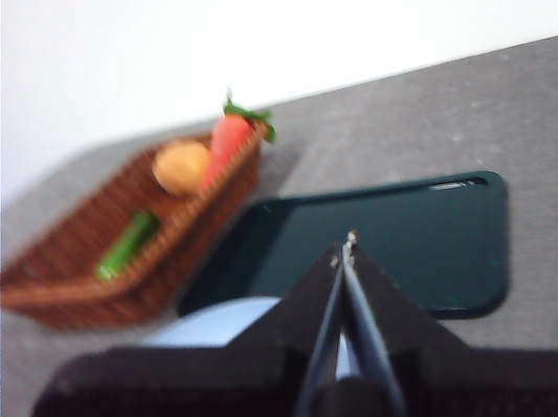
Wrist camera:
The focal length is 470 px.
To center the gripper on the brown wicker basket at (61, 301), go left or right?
Left
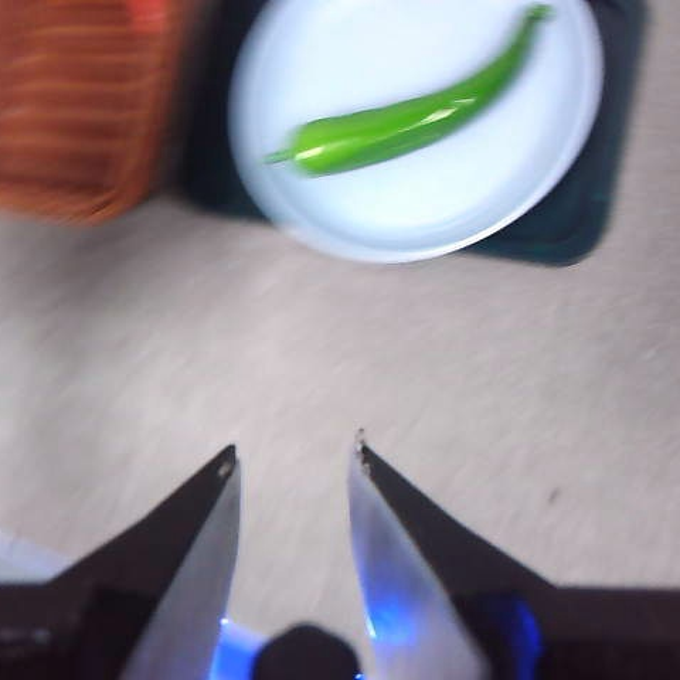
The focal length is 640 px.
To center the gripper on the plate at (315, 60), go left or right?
Right
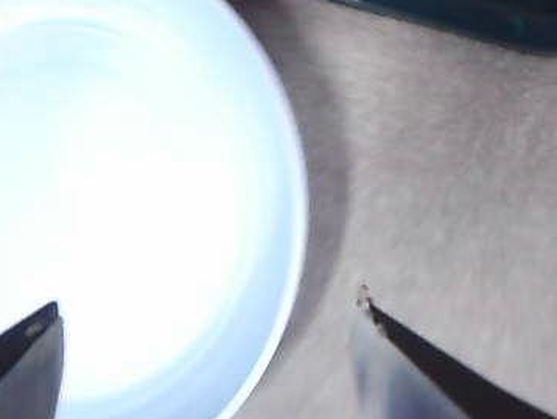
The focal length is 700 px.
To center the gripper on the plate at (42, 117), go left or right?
Left
